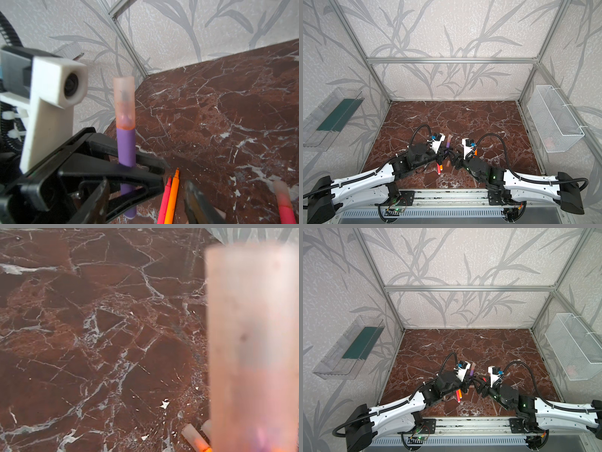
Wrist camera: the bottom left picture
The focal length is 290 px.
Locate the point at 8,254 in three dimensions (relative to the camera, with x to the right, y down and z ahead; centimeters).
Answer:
(-18.9, -11.2, 54.3)

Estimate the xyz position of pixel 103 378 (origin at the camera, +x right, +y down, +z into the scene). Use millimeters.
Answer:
(-50, 46, 394)

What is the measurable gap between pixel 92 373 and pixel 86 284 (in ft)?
0.564

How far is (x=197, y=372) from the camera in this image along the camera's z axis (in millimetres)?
418

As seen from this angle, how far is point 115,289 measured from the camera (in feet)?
1.721

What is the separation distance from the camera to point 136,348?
0.438 metres

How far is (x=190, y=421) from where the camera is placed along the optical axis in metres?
0.359

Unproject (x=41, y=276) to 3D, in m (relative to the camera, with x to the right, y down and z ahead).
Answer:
(-0.143, -0.081, 0.518)

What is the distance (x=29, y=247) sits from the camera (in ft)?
1.858

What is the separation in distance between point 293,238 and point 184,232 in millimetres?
255

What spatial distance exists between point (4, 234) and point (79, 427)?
1.182ft

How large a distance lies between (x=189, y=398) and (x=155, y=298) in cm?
20.1

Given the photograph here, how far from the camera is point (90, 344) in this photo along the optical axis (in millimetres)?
432

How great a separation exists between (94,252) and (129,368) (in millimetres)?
260

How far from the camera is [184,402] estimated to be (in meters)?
0.378

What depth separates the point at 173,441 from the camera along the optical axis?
1.107 ft

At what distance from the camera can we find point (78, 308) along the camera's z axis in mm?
480
